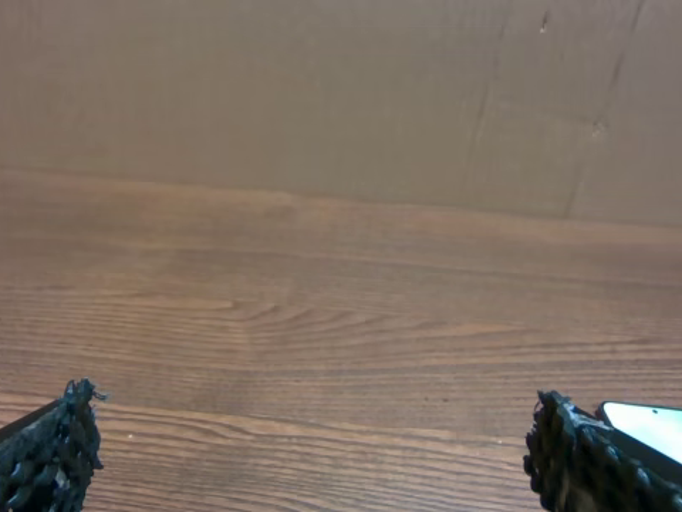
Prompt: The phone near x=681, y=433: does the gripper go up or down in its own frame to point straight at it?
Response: down

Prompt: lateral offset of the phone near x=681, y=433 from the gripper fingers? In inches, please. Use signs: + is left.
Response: -9

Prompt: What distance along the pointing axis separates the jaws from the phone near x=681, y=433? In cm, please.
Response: 15

